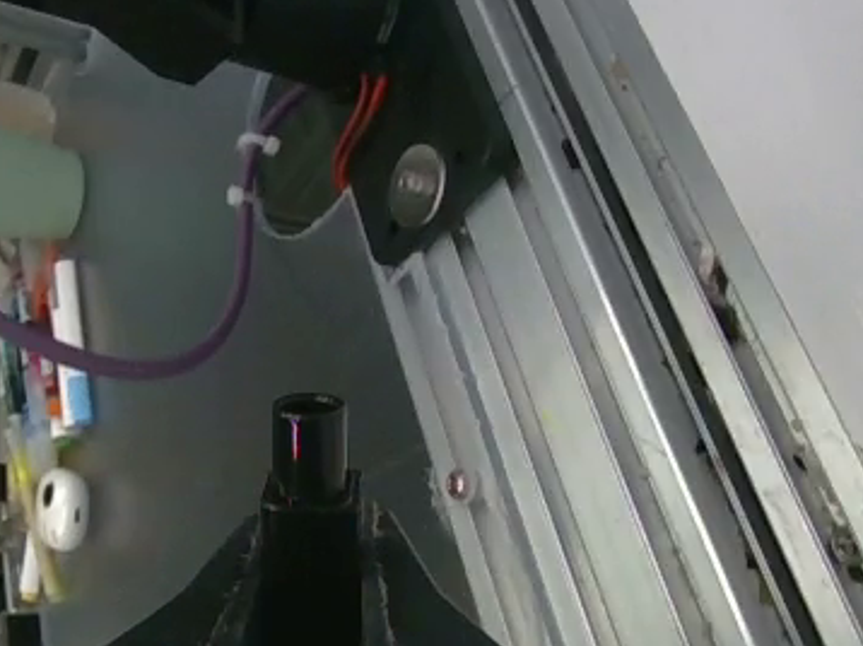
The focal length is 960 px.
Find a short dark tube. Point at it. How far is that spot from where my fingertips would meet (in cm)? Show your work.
Where the fingertips would meet: pixel (320, 530), depth ≈ 14.9 cm
Short dark tube: pixel (309, 418), depth ≈ 13.0 cm
Forward = object depth - fingertip depth = 13.0 - 14.9 = -1.9 cm
Right of the fingertips ≈ -0.1 cm
Down from the fingertips ≈ -1.8 cm
Straight-line distance = √(forward² + right² + down²) = √((-1.9)² + (-0.1)² + (-1.8)²) = 2.6 cm
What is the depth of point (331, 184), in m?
0.389
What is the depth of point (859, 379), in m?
0.210
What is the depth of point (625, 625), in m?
0.256
